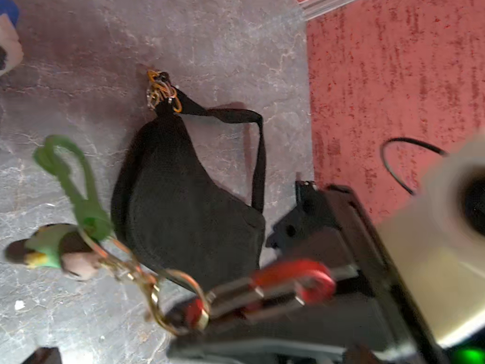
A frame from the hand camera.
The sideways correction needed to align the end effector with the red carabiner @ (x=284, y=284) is 3.4 cm right.
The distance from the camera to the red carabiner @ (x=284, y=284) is 12.6 cm.
